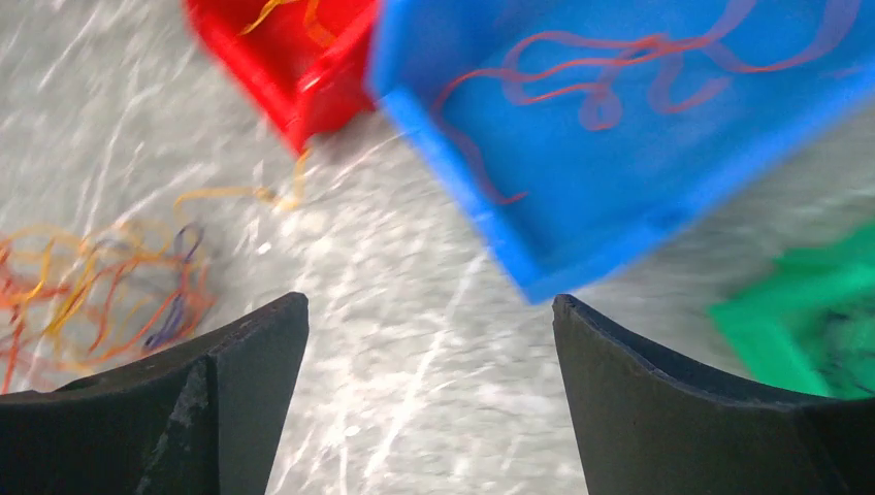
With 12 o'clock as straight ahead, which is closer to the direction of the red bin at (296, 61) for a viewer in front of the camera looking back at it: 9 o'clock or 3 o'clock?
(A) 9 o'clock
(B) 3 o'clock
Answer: B
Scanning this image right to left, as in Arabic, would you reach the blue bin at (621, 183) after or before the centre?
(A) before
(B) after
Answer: A
